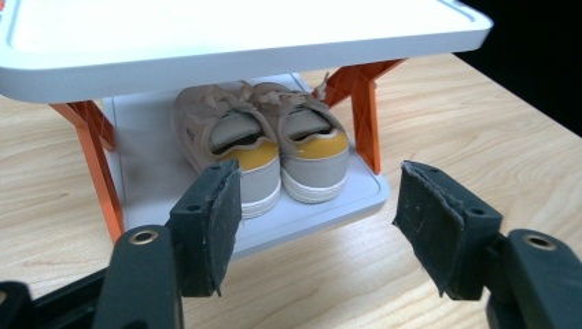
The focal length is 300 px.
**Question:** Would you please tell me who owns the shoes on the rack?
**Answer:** I'm sorry, but I can't tell who owns the shoes from this photo.

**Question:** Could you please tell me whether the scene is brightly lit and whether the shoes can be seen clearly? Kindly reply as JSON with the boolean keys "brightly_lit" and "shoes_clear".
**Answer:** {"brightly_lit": true, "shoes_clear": true}

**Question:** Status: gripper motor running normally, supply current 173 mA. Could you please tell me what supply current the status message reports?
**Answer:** 173 mA

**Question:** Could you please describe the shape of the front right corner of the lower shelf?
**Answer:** It is rounded.

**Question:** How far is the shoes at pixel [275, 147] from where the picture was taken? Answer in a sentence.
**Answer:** The shoes at pixel [275, 147] sits about 9.1in away.

